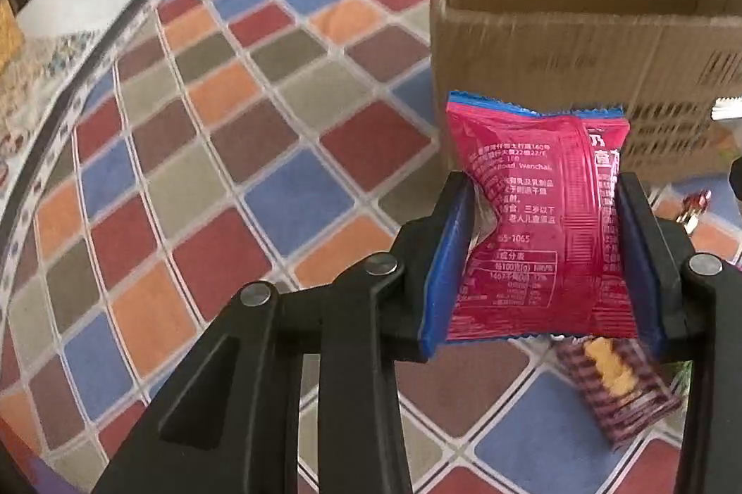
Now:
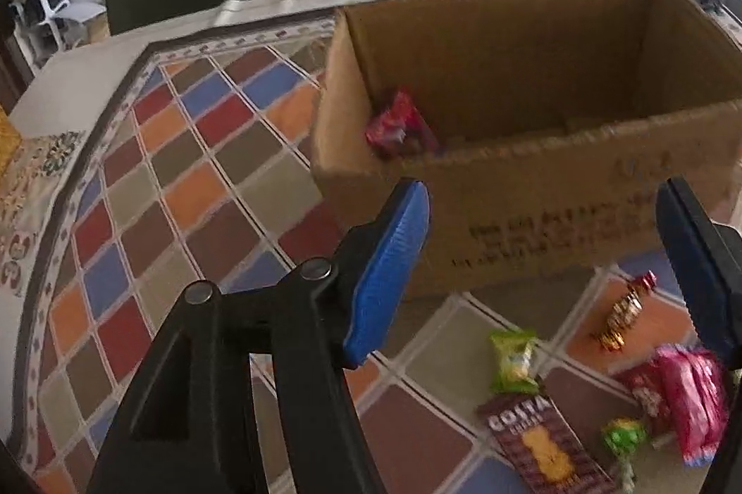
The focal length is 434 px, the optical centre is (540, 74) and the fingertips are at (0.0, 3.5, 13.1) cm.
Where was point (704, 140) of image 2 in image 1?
out of view
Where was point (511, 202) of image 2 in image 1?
[621, 81]
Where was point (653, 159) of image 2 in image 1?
[741, 59]
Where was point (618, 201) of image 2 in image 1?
[700, 104]
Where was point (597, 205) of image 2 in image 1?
[682, 104]
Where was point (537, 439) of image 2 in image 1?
[600, 350]
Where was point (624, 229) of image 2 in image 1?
[694, 140]
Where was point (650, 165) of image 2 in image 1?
[737, 65]
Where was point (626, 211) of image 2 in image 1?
[704, 118]
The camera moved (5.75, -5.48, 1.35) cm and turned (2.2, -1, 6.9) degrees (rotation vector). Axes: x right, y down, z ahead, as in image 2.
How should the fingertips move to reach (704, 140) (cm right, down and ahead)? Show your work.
Same point in image 1: out of view, so can't triangulate
Depth by eye ≈ 20.9 cm
Right of the camera ≈ 8.3 cm
Down from the camera ≈ 3.4 cm
Offset = (right, down, depth) − fingertips = (8.3, 3.4, 20.9) − (0.0, 3.5, 13.1) = (8.3, -0.1, 7.8) cm
Would closing now pinch that exact spot? no
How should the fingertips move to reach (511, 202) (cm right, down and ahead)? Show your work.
Same point in image 1: (621, 81)
Lens distortion: small
Corrected for the turn = (621, 81) rotated by (-2.2, 1, -6.9) degrees = (630, 87)
Parallax in x = 630 − 511 = 119 px
Pixels from centre = 630 − 540 = 90 px
Depth = (focal length × move right − pixels from centre × move ahead) / parallax = (434 × 5.75 − 90 × 1.35) / 119 = (2495.5 − 121.5) / 119 = 2374 / 119 = 19.9 cm
Right of the camera ≈ -1.4 cm
Down from the camera ≈ 6.1 cm
Offset = (right, down, depth) − fingertips = (-1.4, 6.1, 19.9) − (0.0, 3.5, 13.1) = (-1.4, 2.6, 6.8) cm
Would closing now pinch that exact spot? no
